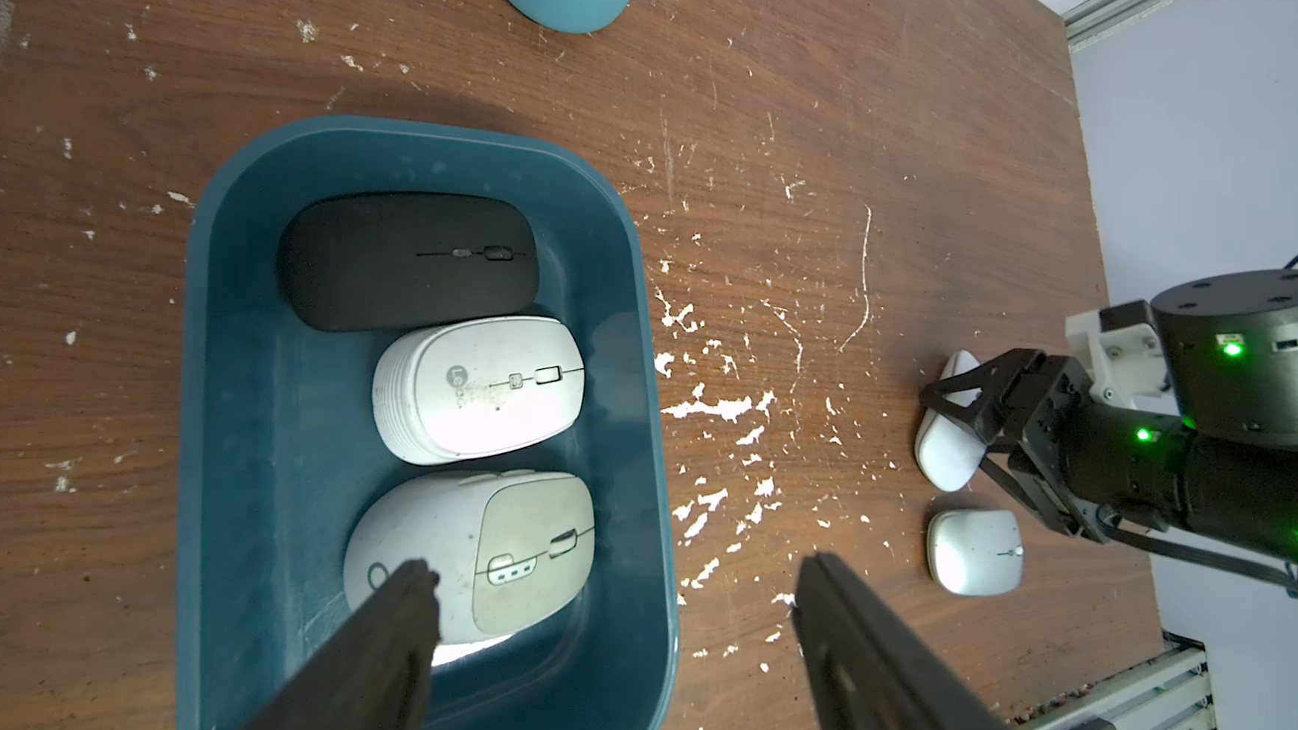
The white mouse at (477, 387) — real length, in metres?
approximately 0.095 meters
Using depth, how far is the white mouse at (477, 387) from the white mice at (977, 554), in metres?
approximately 0.392 meters
